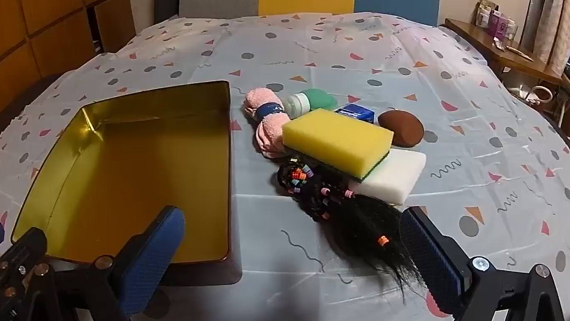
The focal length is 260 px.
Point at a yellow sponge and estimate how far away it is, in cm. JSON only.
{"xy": [350, 144], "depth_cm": 24.0}
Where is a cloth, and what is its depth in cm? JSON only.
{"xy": [501, 186], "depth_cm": 28.6}
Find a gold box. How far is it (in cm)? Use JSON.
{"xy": [129, 156], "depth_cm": 31.6}
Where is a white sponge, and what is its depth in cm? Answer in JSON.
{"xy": [392, 180], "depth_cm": 22.7}
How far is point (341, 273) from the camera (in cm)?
20.9
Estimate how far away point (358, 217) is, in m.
0.207
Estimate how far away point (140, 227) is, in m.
0.233
